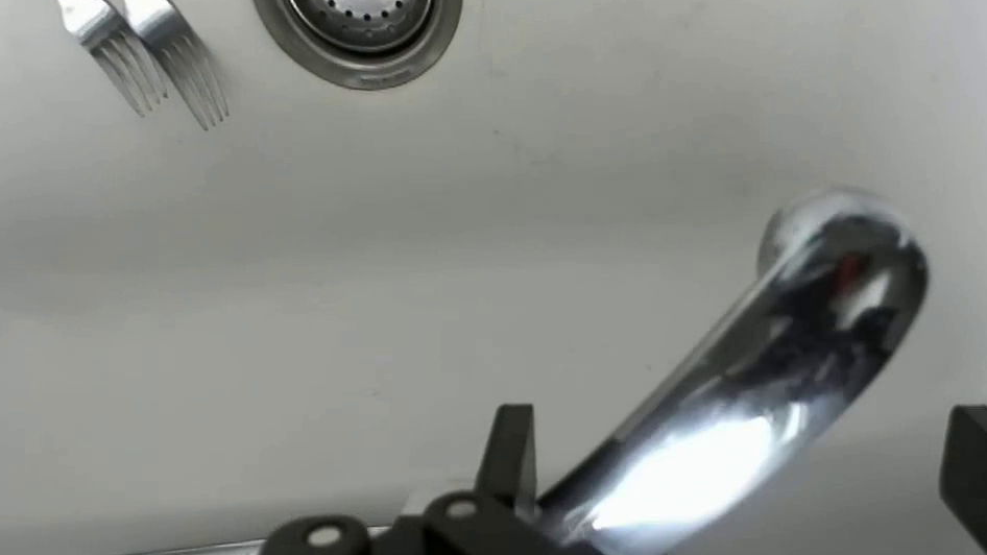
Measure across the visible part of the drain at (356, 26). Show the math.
Real size ≈ 10.5 cm
Opposite edges: (265, 26), (456, 26)
Apparent size = 456 - 265 = 191 px
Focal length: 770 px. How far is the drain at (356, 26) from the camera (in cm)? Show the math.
Distance = focal length × real size / apparent size = 770 × 10.5 / 191 = 42.3 cm
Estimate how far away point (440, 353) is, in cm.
49.5
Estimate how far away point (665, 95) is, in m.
0.450
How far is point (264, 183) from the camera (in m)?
0.455
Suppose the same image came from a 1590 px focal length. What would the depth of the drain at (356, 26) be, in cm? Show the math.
Distance = focal length × real size / apparent size = 1590 × 10.5 / 191 = 87.4 cm
